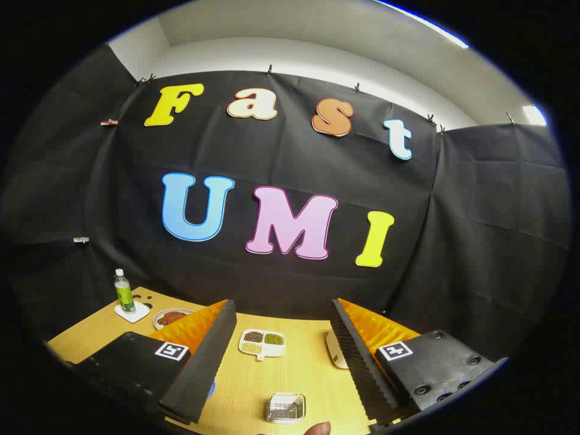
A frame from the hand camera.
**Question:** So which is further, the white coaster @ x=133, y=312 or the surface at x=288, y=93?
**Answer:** surface at x=288, y=93

